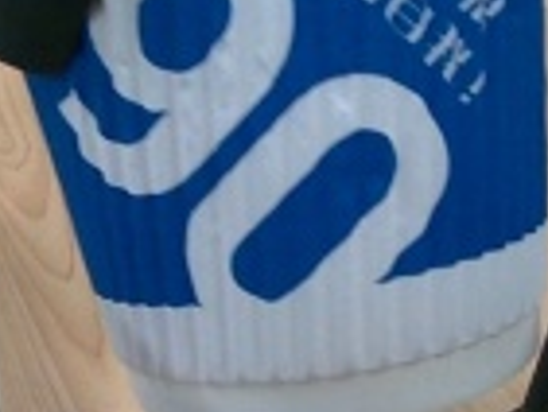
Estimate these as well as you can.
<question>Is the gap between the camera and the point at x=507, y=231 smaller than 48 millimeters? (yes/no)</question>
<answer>No.</answer>
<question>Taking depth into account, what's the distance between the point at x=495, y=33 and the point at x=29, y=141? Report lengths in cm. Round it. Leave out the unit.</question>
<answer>31</answer>
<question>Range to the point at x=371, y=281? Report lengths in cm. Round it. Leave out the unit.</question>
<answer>7</answer>
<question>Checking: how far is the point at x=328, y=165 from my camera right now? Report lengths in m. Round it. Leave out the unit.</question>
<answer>0.07</answer>
